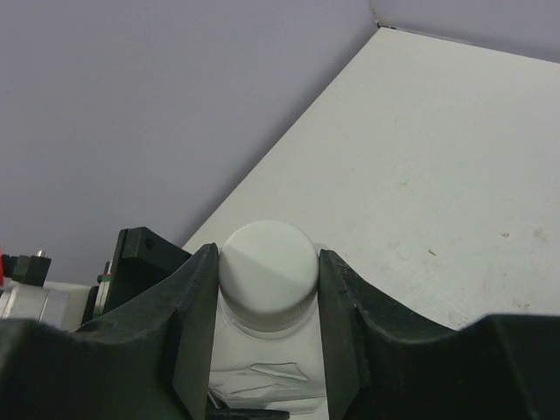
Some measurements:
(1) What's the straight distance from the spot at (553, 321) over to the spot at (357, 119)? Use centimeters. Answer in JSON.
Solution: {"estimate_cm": 70.5}
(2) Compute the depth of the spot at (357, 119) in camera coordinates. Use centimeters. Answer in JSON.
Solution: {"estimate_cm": 70.6}
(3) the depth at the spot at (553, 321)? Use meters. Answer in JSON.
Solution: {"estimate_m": 0.034}
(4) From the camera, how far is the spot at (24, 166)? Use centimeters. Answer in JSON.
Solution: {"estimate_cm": 53.9}
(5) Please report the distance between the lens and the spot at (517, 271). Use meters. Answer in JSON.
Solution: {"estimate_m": 0.464}
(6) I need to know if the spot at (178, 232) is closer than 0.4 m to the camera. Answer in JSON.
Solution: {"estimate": false}
